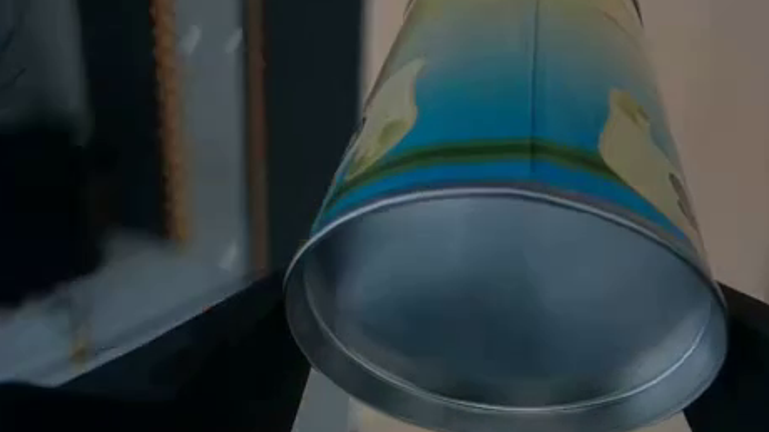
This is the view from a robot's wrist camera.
> Tell me the distance between the camera and the can at (519, 178). Roughly is fine. Tell me briefly.
75 mm, roughly.
